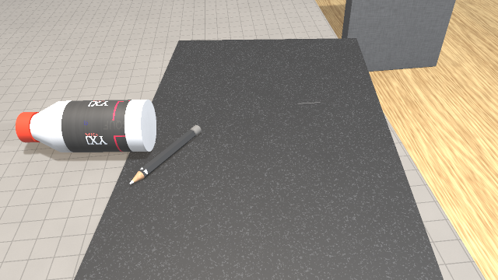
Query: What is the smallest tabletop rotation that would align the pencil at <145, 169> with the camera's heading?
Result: 36°
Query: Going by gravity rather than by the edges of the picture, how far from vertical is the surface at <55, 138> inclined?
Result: 11°
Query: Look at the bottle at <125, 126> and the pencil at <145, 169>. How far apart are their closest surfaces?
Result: 1.0 cm
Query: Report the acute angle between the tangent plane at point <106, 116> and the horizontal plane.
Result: 31°
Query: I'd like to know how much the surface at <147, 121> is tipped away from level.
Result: 90°
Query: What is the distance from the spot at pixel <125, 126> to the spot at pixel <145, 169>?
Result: 4.4 cm
